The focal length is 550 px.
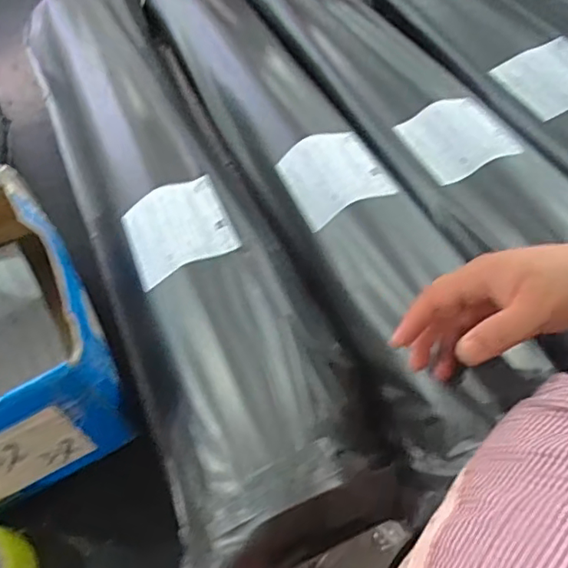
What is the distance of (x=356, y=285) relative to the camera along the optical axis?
19.62 inches

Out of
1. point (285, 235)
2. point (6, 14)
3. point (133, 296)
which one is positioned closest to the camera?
point (133, 296)

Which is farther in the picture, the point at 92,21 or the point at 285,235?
the point at 92,21

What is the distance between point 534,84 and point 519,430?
0.462 metres

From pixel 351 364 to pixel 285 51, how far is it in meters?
0.440

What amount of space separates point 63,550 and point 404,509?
307 mm

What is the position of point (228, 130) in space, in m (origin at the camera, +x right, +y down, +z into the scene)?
(-0.067, -0.184, 0.663)

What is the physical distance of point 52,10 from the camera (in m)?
0.817

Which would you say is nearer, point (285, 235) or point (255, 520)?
point (255, 520)

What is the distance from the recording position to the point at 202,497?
0.417 m

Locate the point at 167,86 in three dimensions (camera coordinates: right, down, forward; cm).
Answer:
(-14.5, -24.6, 68.5)

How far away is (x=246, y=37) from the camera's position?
0.719m

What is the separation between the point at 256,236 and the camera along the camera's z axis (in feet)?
1.782

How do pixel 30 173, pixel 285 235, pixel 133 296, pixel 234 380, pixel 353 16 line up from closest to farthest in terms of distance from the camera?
pixel 234 380, pixel 133 296, pixel 285 235, pixel 353 16, pixel 30 173

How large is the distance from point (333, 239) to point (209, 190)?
137mm

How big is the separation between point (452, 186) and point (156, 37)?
523mm

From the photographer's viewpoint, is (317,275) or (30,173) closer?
(317,275)

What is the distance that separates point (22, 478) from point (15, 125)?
0.600 meters

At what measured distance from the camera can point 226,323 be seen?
47.3cm

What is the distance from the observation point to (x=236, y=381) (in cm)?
44.2

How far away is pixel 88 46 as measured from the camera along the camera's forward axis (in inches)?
28.73

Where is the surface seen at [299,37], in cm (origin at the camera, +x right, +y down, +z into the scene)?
(2.1, -33.4, 74.6)

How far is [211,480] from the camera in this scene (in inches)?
16.31
